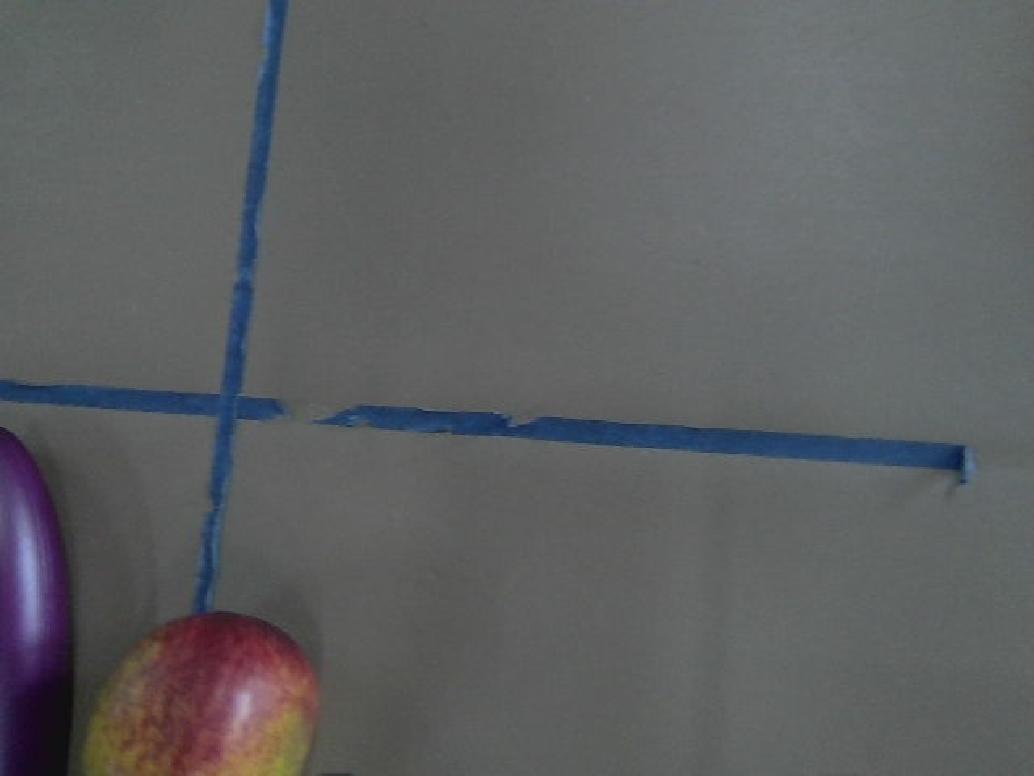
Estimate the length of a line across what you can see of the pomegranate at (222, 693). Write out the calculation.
Actual size ≈ 7.9 cm
Edges: (102, 693), (319, 693)
Size in pixels = 319 − 102 = 217 px
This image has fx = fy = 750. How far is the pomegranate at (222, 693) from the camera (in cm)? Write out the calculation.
Depth = focal length × actual size ÷ size in pixels = 750 × 7.9 ÷ 217 = 27.3 cm
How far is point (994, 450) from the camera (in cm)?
28.9
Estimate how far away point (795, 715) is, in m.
0.286
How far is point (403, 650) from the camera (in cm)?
31.0
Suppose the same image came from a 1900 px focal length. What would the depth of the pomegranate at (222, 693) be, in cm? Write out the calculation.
Depth = focal length × actual size ÷ size in pixels = 1900 × 7.9 ÷ 217 = 69.2 cm
